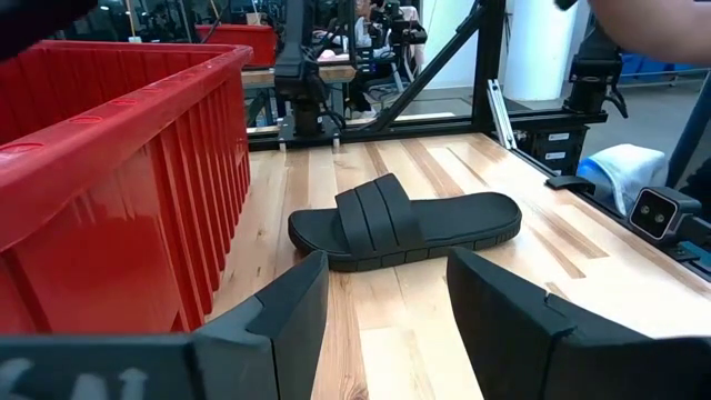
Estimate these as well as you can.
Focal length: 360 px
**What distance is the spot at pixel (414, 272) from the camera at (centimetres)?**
Estimated at 36.3 centimetres.

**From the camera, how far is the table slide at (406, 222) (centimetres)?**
About 36.4 centimetres.

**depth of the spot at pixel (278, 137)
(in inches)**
Close to 29.4 inches.

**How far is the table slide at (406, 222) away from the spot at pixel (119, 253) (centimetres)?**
Around 26.1 centimetres.

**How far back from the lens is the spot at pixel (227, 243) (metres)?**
Approximately 0.393 metres.

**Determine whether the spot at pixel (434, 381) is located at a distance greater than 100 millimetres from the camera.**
Yes.

